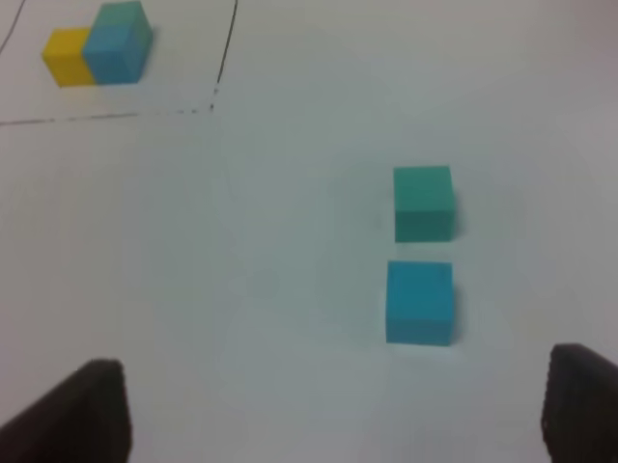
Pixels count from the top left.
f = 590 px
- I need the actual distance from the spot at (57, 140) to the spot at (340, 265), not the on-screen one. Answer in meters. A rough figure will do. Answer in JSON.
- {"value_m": 0.30}
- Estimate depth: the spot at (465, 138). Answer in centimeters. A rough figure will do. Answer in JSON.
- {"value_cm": 49}
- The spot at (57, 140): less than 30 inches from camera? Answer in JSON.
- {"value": true}
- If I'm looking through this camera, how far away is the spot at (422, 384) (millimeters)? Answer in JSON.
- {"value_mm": 372}
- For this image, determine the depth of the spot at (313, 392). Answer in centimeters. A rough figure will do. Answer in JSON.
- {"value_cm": 38}
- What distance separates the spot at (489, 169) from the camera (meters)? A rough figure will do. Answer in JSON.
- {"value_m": 0.47}
